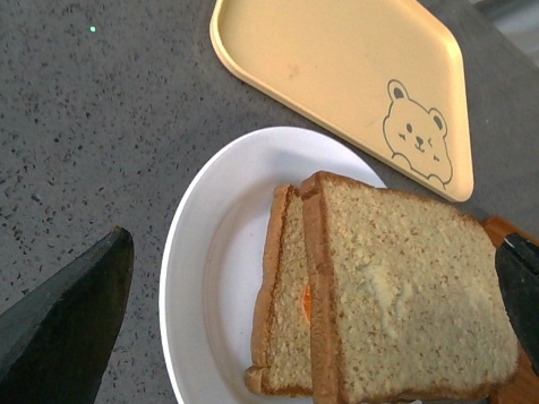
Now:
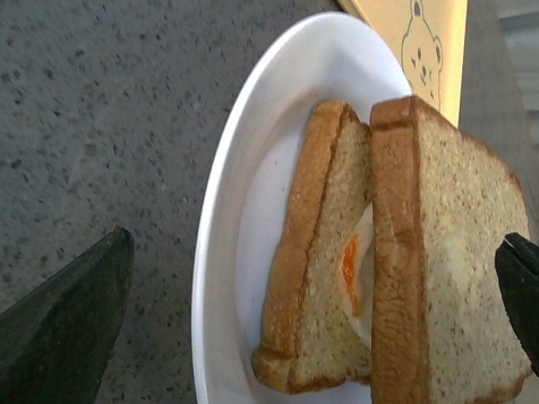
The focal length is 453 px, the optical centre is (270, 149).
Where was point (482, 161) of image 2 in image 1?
[412, 206]
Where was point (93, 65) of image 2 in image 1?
[109, 193]
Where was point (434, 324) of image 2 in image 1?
[348, 327]
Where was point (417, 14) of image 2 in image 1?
[399, 97]
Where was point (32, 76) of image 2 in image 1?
[76, 205]
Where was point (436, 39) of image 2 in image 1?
[432, 110]
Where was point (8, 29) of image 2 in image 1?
[63, 185]
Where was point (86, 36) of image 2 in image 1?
[104, 179]
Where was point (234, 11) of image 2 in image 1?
[204, 142]
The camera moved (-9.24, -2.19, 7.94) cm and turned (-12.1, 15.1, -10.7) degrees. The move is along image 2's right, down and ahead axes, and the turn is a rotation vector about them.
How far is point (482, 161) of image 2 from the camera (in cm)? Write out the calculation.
In image 1: (412, 206)
Lens distortion: small
With the camera's turn undone = (412, 206) rotated by (12.1, -15.1, 10.7) degrees = (284, 123)
Disparity in x = 284 − 482 = -198 px
Pixels from centre = 284 − 270 = 14 px
Depth = (focal length × move right − pixels from centre × move ahead) ÷ disparity = (453 × (-9.24) − 14 × 7.94) ÷ (-198) = (-4185.72 − 111.16) ÷ (-198) = -4296.88 ÷ (-198) = 21.7 cm
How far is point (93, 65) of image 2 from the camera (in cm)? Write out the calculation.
In image 1: (109, 193)
Lens distortion: small
With the camera's turn undone = (109, 193) rotated by (12.1, -15.1, 10.7) degrees = (-42, 48)
Disparity in x = -42 − 93 = -135 px
Pixels from centre = -42 − 270 = -312 px
Depth = (focal length × move right − pixels from centre × move ahead) ÷ disparity = (453 × (-9.24) − (-312) × 7.94) ÷ (-135) = (-4185.72 − (-2477.28)) ÷ (-135) = -1708.44 ÷ (-135) = 12.7 cm
